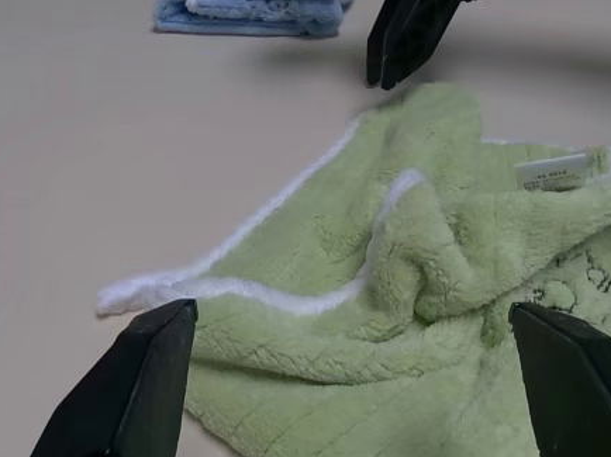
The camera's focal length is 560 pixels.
[request] Taking depth into account, what's the distance between pixel (x=275, y=184) and pixel (x=235, y=4)?
[reply] around 0.255 metres
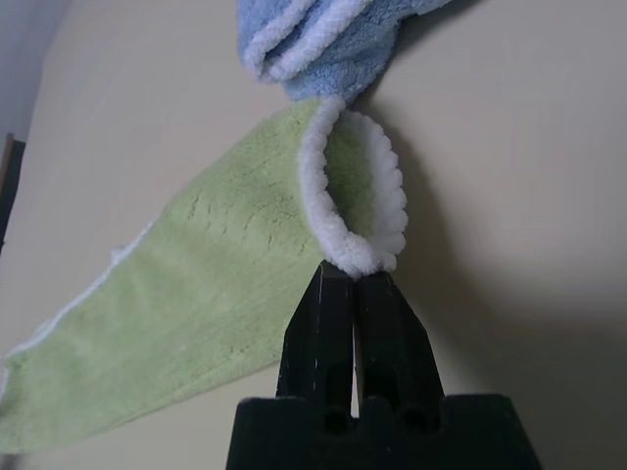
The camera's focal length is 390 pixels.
[request] Taking depth into account, what's the distance between pixel (x=332, y=303) and pixel (x=182, y=367)?
[reply] around 0.135 metres
